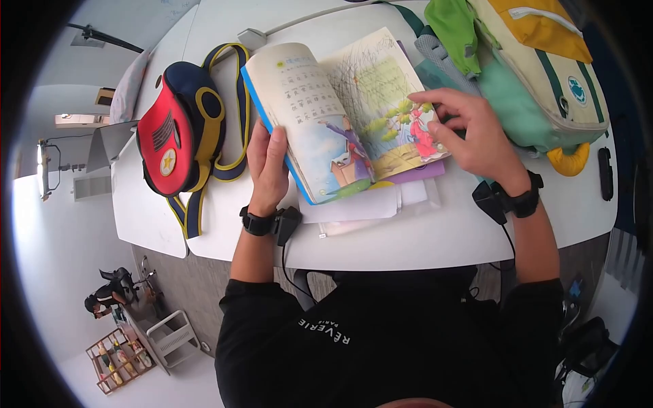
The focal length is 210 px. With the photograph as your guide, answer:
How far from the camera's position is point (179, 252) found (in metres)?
0.510

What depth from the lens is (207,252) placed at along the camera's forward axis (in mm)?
464

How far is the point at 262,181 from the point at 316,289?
114.9 cm

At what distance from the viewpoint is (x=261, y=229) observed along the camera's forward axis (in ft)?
0.998

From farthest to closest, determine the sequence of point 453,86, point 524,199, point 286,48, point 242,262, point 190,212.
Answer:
point 190,212 → point 242,262 → point 453,86 → point 286,48 → point 524,199

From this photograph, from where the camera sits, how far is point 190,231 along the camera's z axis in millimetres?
411

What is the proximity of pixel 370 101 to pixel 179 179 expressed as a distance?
0.383 meters

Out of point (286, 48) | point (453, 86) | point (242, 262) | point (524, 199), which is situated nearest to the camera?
point (524, 199)

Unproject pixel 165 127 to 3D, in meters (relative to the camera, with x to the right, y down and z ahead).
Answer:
(-0.418, -0.189, 0.365)

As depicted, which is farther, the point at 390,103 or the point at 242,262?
the point at 242,262

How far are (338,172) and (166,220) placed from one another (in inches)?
25.09

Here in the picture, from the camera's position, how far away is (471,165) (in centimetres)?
17.2

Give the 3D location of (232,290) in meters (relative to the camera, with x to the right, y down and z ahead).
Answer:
(-0.192, 0.165, 0.338)

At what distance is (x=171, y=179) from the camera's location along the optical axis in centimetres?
34.4

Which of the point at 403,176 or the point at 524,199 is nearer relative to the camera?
the point at 524,199

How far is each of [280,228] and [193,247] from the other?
0.355 meters

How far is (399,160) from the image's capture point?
9.78 inches

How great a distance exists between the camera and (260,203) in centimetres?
27.5

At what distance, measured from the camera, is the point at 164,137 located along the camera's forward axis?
0.366 m

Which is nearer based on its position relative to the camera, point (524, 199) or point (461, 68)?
point (524, 199)

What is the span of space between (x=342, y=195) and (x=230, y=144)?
0.985 ft

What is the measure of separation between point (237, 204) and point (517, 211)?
0.495 meters

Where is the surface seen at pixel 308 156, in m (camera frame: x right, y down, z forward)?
(-0.028, -0.053, 0.229)
